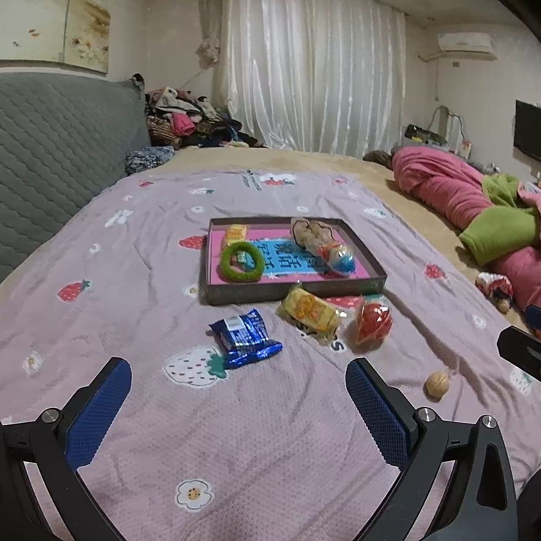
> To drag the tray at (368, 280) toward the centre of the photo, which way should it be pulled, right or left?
left
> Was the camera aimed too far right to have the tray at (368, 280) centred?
no
